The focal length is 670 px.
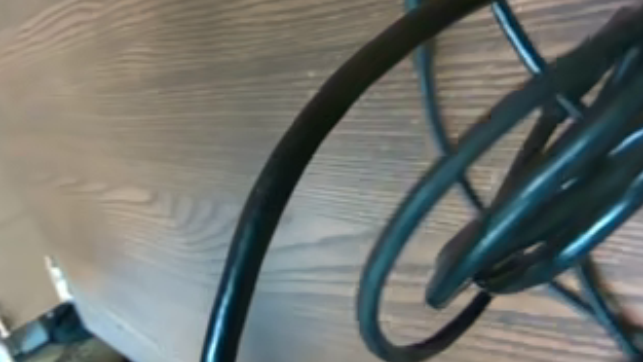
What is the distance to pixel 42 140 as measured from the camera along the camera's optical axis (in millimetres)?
695

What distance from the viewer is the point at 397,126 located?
0.953 feet

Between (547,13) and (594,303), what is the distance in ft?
0.346

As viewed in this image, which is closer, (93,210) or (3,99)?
(93,210)

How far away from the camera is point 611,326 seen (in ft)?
0.835

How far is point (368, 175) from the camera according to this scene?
31.9 centimetres

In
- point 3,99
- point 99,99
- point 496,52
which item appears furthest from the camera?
point 3,99

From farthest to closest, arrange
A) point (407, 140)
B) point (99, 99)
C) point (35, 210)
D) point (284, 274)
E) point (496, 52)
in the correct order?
point (35, 210), point (99, 99), point (284, 274), point (407, 140), point (496, 52)

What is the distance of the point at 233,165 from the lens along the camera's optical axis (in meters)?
0.409

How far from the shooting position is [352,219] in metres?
0.343

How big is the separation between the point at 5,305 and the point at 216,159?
2.013ft

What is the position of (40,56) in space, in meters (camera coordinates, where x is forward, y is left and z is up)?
(0.585, 0.259, 0.115)

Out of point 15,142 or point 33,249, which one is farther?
point 33,249

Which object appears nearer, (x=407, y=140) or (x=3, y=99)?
(x=407, y=140)

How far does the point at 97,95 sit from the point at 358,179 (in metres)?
0.286

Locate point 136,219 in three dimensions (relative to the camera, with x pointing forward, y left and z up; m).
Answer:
(0.577, 0.165, -0.034)

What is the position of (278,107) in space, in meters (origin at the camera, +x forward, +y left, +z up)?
(0.347, 0.023, 0.038)

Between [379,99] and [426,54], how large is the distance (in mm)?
36

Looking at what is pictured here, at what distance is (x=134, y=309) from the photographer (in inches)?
27.83

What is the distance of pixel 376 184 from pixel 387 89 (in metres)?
0.051

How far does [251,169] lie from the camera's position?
0.394m

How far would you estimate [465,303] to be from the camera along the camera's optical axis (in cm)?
30.6

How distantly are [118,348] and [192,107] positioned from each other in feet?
1.765
